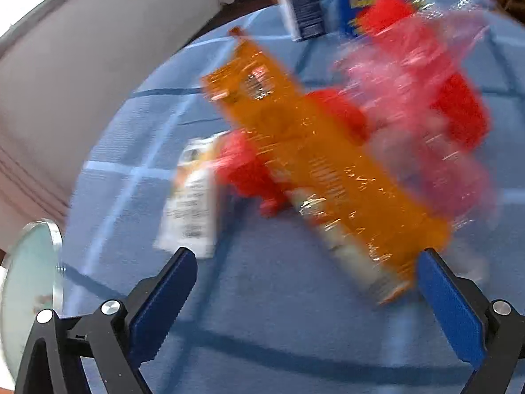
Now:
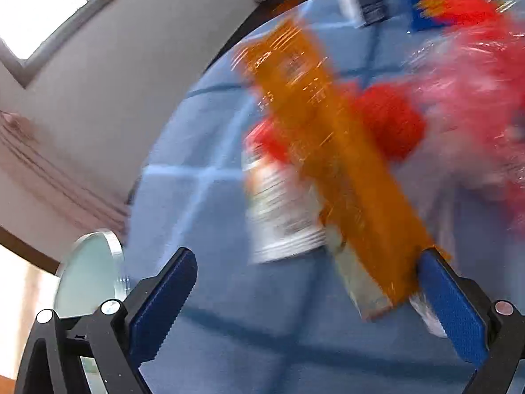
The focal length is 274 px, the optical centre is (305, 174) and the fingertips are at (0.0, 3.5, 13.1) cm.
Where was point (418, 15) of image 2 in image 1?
[351, 32]
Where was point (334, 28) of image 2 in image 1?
[275, 40]
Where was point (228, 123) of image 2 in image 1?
[160, 126]
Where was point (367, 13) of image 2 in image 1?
[304, 28]
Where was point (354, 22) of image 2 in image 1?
[292, 36]
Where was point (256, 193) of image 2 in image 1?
[175, 193]
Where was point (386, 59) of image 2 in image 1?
[315, 73]
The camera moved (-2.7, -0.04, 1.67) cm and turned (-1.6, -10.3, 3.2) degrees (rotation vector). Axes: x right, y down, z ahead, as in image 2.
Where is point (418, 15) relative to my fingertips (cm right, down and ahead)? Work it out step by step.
Match in image 1: (351, 32)
Lens distortion: too large to triangulate
Estimated depth ≈ 21.5 cm
Right of the camera ≈ 10.8 cm
Down from the camera ≈ -15.3 cm
From the fingertips = (right, down, depth) - fingertips = (10.8, -15.3, 21.5) - (0.0, 3.5, 13.1) = (10.8, -18.8, 8.4) cm
Between the fingers? no
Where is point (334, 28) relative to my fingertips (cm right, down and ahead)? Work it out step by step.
Match in image 1: (275, 40)
Lens distortion: too large to triangulate
Estimated depth ≈ 28.2 cm
Right of the camera ≈ 3.3 cm
Down from the camera ≈ -16.8 cm
From the fingertips = (right, down, depth) - fingertips = (3.3, -16.8, 28.2) - (0.0, 3.5, 13.1) = (3.3, -20.3, 15.1) cm
Between the fingers? no
